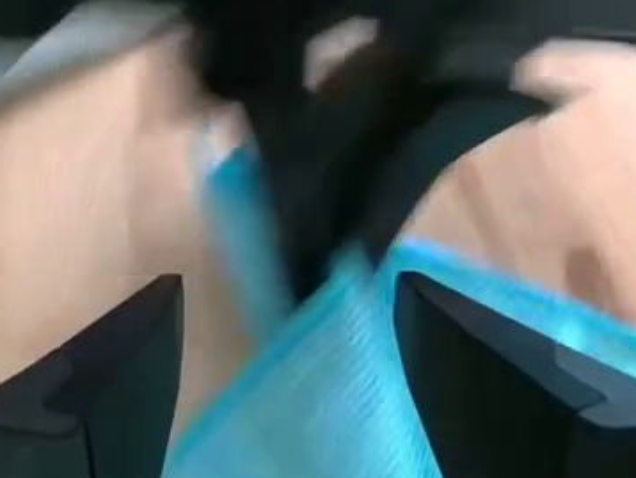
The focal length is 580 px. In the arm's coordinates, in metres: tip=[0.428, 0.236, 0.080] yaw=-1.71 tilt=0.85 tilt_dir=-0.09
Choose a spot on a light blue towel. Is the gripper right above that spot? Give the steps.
Light blue towel: pixel (304, 445)
Spot straight below the gripper: (283, 379)
Gap right in the image ≈ 0.006 m
Gap up in the image ≈ -0.019 m
Image right, in the arm's axes = (cos(yaw), sin(yaw)) = (cos(-1.71), sin(-1.71)) = (-0.139, -0.990)
Image up, in the arm's axes = (-sin(yaw), cos(yaw)) = (0.990, -0.139)
Move = gap right * image right + gap up * image up = 0.006 * (-0.139, -0.990) + (-0.019) * (0.990, -0.139) = (-0.020, -0.003) m
Goal = tip + move = (0.428, 0.236) + (-0.020, -0.003) = (0.408, 0.233) m
Length of the move = sqrt((-0.020)^2 + (-0.003)^2) = 0.02022 m
Lined up (within 0.02 m)? 0.02022 >= 0.02, so no
